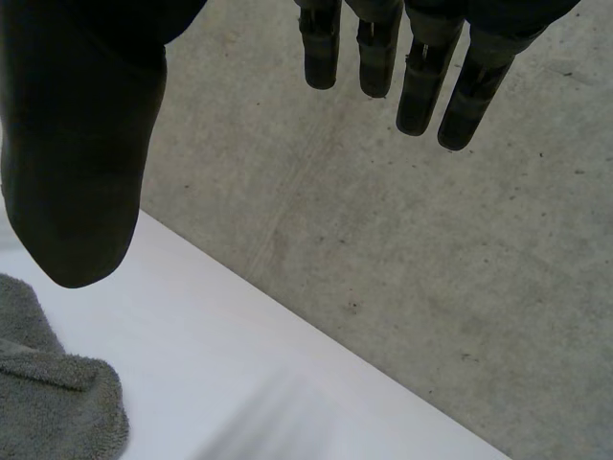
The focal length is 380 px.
| distance from the surface at (x=570, y=302) to the surface at (x=150, y=242) | 0.71 metres. |
| the surface at (x=141, y=369) depth estimate | 0.43 metres. |
| real distance the surface at (x=141, y=362) to the surface at (x=141, y=369) | 0.01 metres. |
| farther from lens, the surface at (x=592, y=20) or the surface at (x=141, y=362) | The surface at (x=592, y=20). |
